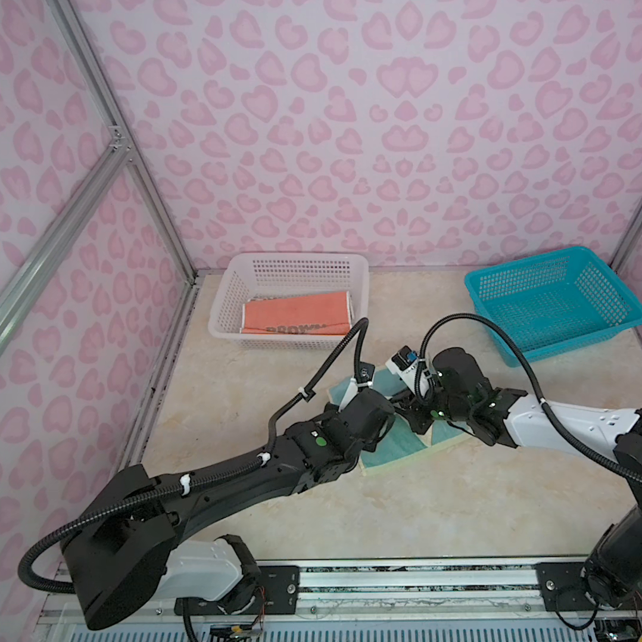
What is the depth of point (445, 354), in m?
0.74
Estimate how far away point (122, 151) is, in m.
0.92
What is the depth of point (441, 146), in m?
1.00
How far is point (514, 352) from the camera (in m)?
0.70
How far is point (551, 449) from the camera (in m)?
0.58
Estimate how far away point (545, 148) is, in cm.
100.0
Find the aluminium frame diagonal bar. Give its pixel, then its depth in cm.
(115, 152), 90.8 cm
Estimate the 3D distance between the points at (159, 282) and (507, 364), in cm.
88.6
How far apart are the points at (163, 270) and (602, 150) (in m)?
1.10
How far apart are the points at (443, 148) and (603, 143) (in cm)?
35.2
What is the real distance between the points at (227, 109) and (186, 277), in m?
0.51
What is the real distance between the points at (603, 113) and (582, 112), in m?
0.04
